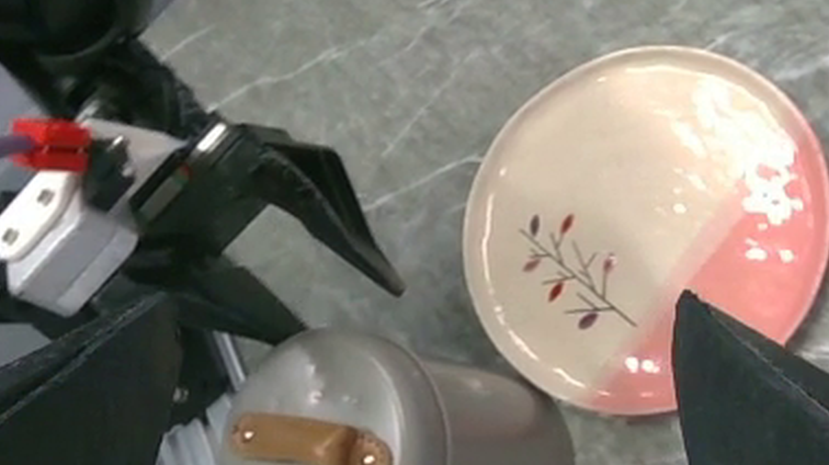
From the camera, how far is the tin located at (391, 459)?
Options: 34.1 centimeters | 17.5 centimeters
34.1 centimeters
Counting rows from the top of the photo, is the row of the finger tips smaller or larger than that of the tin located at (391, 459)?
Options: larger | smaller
smaller
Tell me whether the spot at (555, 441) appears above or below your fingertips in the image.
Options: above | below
below
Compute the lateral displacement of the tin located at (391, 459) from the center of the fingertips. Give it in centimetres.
left: 1.8 centimeters
